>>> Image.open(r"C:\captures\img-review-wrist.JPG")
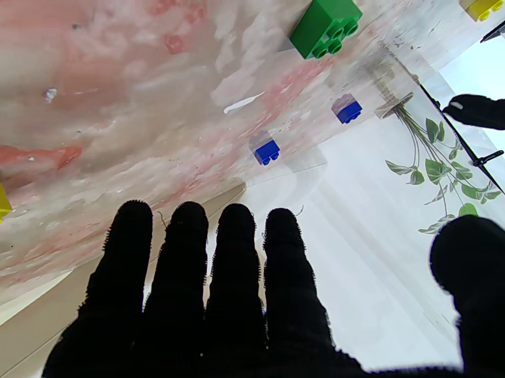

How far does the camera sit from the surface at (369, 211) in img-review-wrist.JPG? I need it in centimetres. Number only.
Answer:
76.1
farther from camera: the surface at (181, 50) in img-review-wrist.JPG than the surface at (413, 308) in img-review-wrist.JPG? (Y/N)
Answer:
N
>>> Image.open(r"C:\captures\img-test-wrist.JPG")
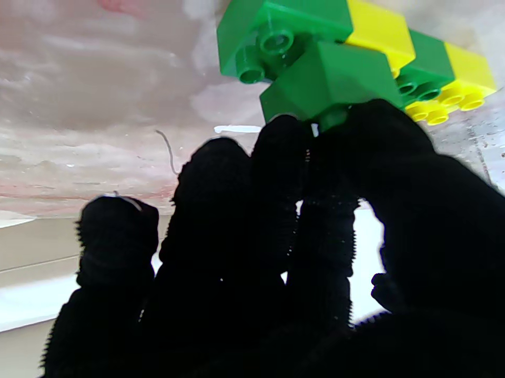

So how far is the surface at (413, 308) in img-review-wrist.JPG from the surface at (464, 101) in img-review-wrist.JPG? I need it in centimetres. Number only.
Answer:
52.8
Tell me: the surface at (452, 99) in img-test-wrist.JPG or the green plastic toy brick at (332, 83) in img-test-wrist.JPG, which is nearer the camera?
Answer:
green plastic toy brick at (332, 83) in img-test-wrist.JPG
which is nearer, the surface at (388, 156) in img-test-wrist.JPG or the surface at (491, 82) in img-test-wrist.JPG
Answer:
surface at (388, 156) in img-test-wrist.JPG
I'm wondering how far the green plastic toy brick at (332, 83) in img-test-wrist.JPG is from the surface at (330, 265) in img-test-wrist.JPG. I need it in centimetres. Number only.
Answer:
6.6
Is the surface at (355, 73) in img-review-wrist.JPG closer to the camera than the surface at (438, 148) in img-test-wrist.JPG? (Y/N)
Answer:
N
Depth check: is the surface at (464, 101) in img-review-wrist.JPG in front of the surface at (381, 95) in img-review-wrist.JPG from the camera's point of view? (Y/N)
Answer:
Y
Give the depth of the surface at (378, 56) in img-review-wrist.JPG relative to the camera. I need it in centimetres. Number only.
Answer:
34.6
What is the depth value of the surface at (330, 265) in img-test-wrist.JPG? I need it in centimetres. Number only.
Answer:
11.1
